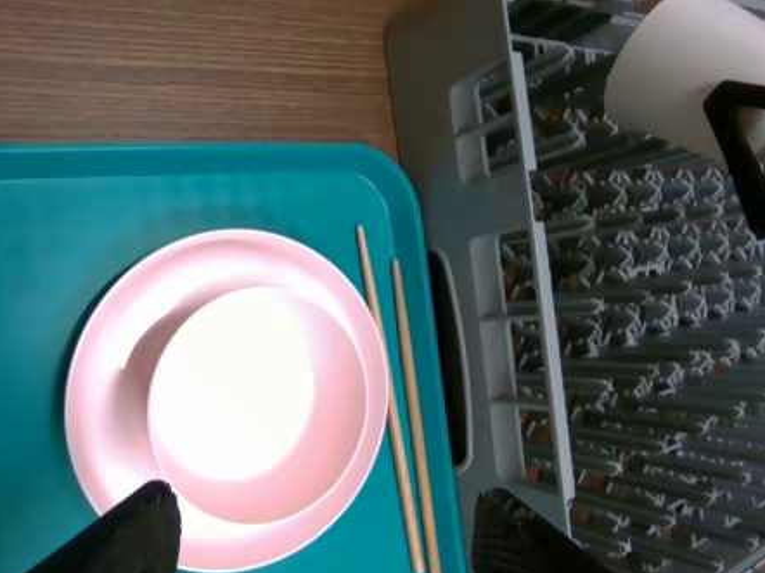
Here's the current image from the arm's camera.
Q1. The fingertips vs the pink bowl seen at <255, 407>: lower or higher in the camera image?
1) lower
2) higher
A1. 1

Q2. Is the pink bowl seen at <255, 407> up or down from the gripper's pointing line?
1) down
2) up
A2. 1

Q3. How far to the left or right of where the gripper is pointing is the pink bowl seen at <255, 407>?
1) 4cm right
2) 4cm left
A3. 2

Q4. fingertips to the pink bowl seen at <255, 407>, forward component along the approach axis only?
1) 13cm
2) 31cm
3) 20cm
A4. 3

